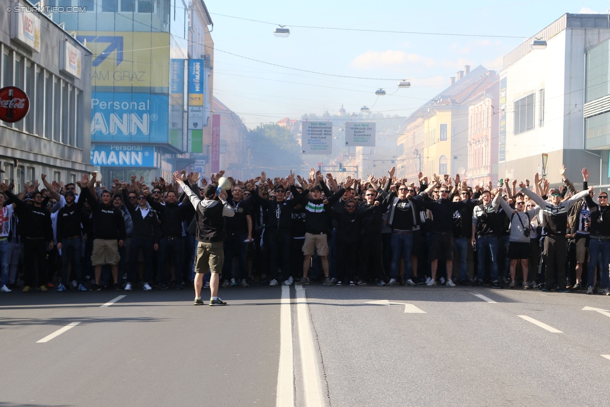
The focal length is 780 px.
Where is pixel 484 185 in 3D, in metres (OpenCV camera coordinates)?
(4.57, -0.45, 20.02)

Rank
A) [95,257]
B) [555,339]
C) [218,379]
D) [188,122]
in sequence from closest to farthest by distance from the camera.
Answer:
[218,379], [555,339], [95,257], [188,122]

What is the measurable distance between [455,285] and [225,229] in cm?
485

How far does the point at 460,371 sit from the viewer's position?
7297 mm

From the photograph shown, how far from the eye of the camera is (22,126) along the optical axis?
25734mm

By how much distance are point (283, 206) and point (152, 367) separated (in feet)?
28.0

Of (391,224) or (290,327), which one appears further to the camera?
(391,224)

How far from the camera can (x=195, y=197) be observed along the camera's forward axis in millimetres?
12766

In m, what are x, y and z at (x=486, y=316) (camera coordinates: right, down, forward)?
(2.60, 1.62, 11.23)

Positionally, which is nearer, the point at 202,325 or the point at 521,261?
the point at 202,325

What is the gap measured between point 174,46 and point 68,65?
25.6m

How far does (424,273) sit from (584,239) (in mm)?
3259

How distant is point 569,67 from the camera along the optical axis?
166ft

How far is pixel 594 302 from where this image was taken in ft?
44.1

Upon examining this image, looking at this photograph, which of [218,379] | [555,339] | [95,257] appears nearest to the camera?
[218,379]

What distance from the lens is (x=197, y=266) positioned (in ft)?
41.5

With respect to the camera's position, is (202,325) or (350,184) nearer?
(202,325)

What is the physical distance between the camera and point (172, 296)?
13.8 metres

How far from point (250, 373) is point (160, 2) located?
48704mm

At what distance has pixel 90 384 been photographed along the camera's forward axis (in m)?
6.76

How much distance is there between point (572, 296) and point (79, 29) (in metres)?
44.5

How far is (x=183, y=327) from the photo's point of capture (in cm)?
1000

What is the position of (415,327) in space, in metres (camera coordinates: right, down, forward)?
(1.42, 1.59, 10.10)
